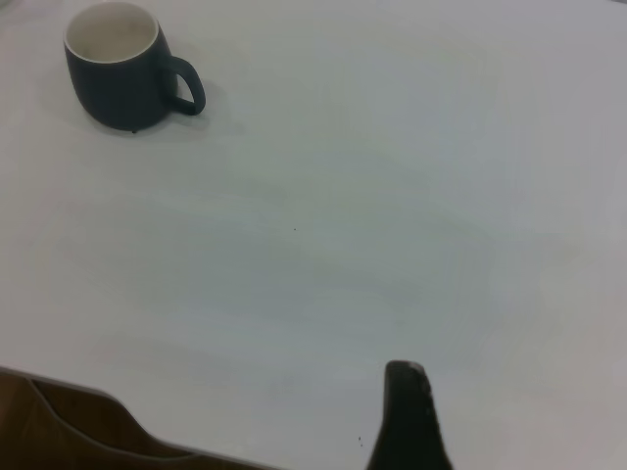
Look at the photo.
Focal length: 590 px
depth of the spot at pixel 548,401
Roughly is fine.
46 cm.

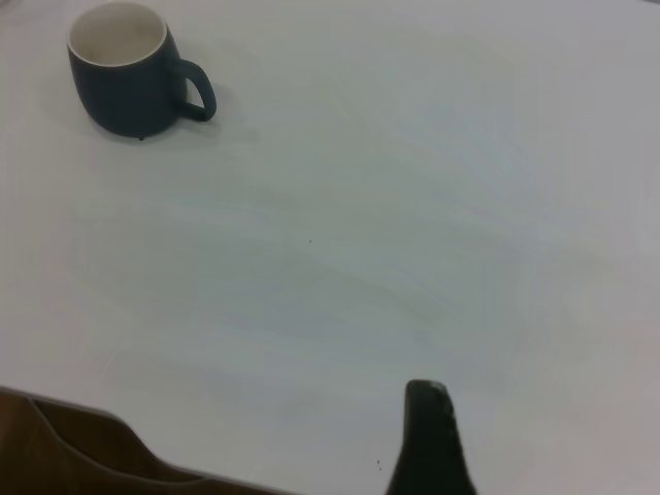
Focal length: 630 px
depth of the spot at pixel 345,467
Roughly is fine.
44 cm.

